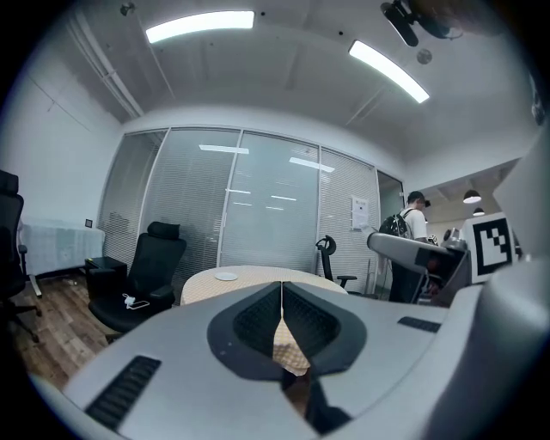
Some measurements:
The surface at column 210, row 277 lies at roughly 0.75 m from the camera.
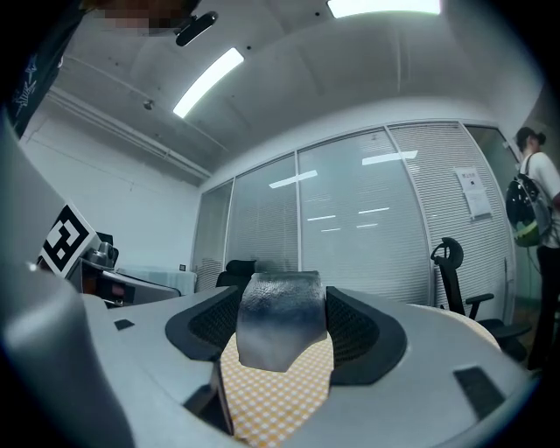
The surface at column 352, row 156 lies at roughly 1.17 m from the camera.
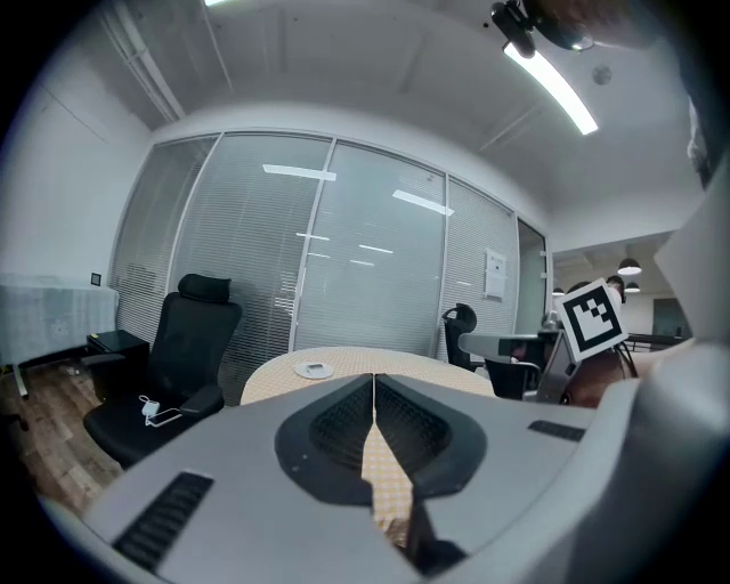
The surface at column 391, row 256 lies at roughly 1.26 m from the camera.
